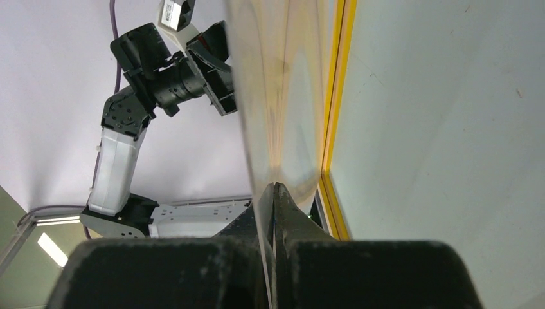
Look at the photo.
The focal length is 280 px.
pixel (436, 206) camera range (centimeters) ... 18.5
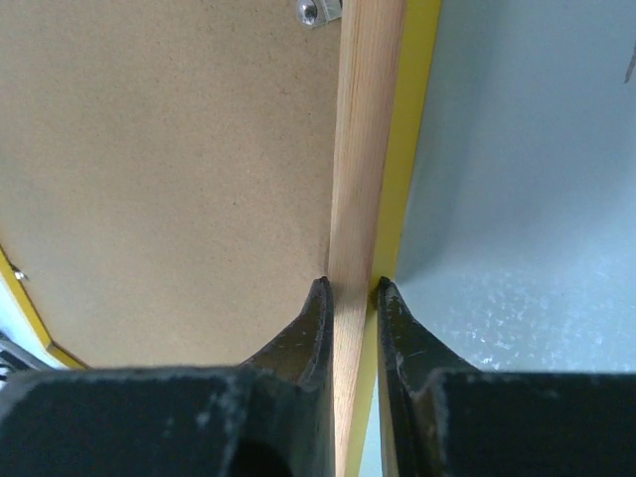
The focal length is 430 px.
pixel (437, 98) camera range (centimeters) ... 10.8
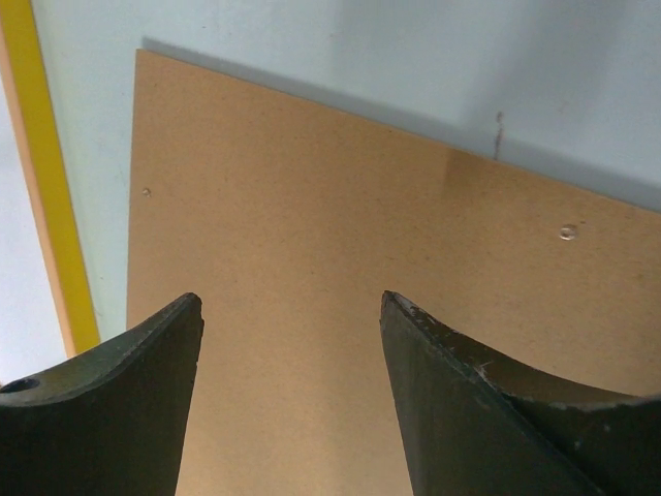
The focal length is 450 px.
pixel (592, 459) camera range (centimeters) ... 5.3
